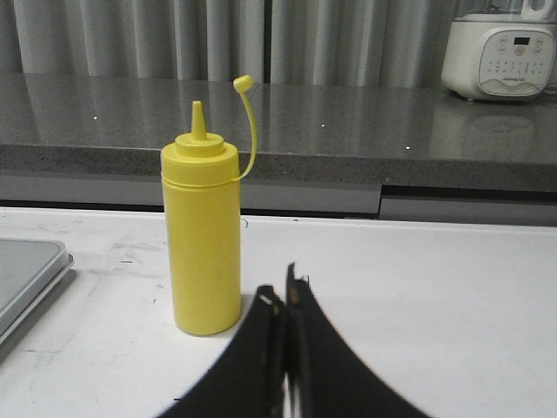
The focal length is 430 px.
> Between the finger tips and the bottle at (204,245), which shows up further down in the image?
the finger tips
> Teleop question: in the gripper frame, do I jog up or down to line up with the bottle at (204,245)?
down
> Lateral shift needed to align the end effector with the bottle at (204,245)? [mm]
left 61 mm
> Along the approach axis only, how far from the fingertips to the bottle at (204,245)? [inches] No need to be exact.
8 in
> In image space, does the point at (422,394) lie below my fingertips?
yes
